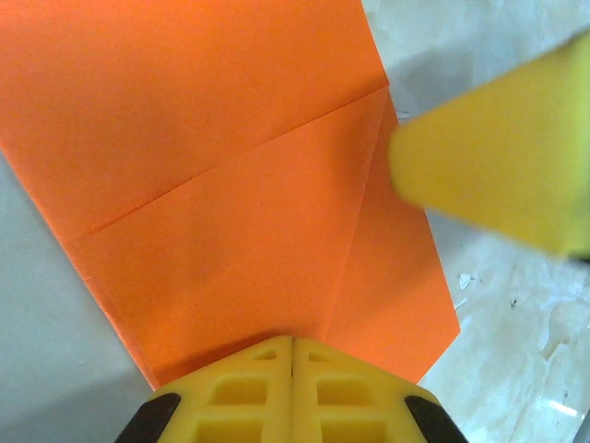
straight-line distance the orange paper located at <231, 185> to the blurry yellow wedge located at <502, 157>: 5.5 cm
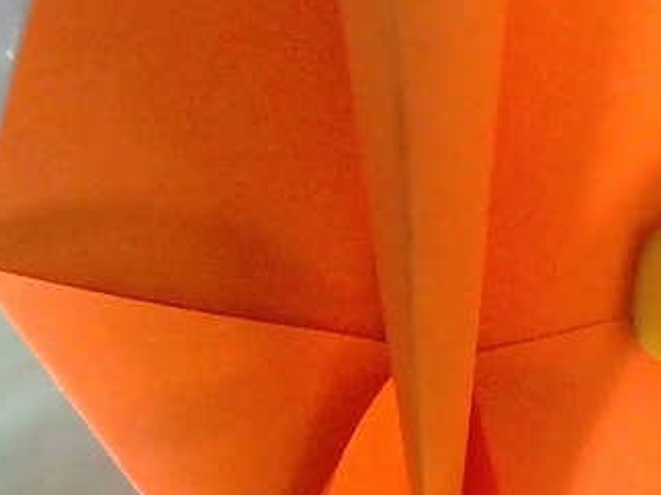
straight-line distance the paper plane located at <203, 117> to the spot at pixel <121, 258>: 1.8 cm
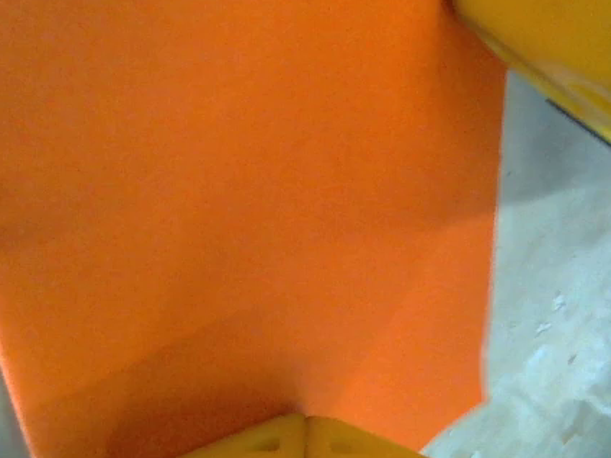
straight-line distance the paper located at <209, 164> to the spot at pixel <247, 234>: 1.1 cm
